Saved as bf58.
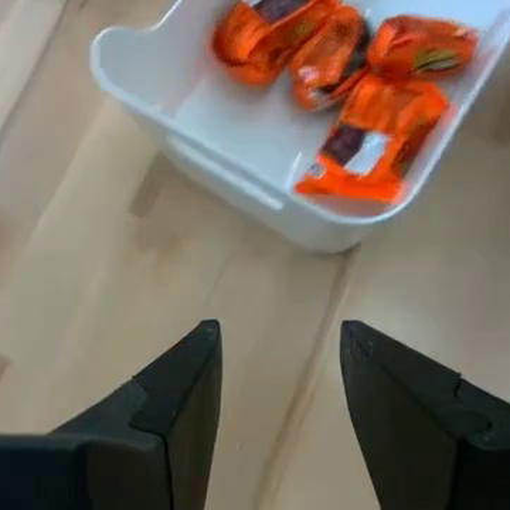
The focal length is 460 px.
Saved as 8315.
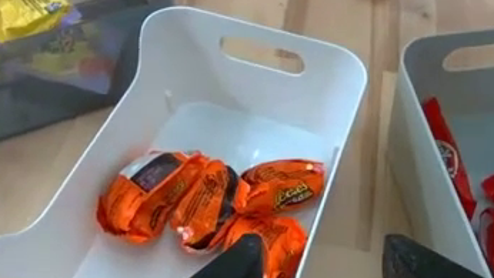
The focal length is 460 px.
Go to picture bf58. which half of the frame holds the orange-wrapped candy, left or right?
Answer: Right.
